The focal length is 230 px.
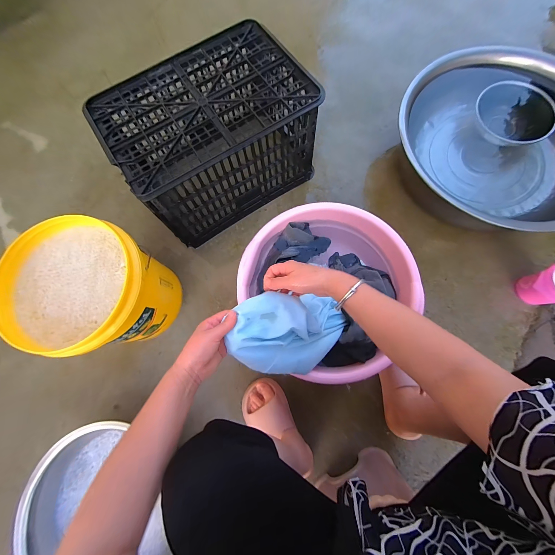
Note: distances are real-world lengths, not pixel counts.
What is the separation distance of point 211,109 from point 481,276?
2.728 feet

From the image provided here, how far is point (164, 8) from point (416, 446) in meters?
1.813

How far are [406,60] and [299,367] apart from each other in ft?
3.872

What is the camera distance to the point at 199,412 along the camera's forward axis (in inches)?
23.88

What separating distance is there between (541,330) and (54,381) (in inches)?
49.68

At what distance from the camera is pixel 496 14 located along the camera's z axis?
0.954 meters

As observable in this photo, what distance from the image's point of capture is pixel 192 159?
49.4cm

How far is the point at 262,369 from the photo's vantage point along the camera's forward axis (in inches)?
15.82

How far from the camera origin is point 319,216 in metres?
0.560

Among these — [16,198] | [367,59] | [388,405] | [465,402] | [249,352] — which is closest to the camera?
[465,402]

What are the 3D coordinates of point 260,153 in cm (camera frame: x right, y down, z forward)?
(-4.0, -29.5, 55.8)

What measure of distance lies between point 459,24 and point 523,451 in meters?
1.484

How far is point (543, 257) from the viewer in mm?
678

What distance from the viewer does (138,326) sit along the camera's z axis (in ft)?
1.647

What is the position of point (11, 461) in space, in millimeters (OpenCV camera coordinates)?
(-670, 465, 591)

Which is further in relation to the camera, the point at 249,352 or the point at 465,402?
the point at 249,352

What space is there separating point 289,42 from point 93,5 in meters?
0.936

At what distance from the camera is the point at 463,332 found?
624mm

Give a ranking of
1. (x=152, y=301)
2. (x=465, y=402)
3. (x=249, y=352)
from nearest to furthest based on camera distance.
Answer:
(x=465, y=402) → (x=249, y=352) → (x=152, y=301)

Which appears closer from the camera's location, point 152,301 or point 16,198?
point 152,301

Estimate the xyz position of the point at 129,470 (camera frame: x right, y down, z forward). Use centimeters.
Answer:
(-16.2, 21.1, 25.7)

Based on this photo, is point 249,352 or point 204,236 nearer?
point 249,352

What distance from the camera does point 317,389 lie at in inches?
25.11
